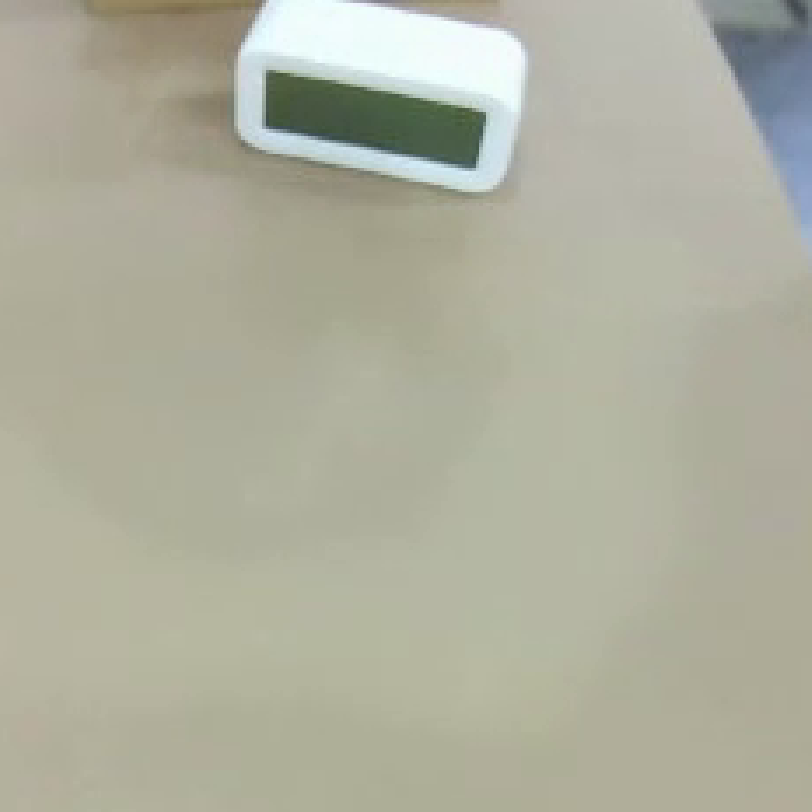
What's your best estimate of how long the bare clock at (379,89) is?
13.5 centimetres
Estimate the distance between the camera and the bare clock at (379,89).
57.5 centimetres
